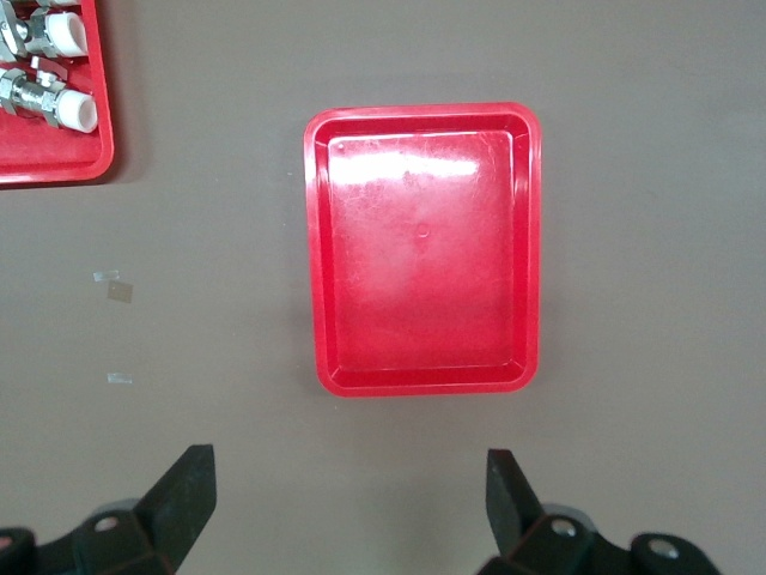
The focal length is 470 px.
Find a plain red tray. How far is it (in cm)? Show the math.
Position in the image: (424, 192)
Endpoints: (421, 105), (432, 392)
Size in the image = √((432 - 421)² + (392 - 105)²) = 287 px
Real size ≈ 33.0 cm
Distance from the camera = focal length · real size / size in the image = 470 · 33.0 / 287 = 54.0 cm
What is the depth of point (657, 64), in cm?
52.7
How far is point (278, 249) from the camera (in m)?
0.563
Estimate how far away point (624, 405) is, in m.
0.590
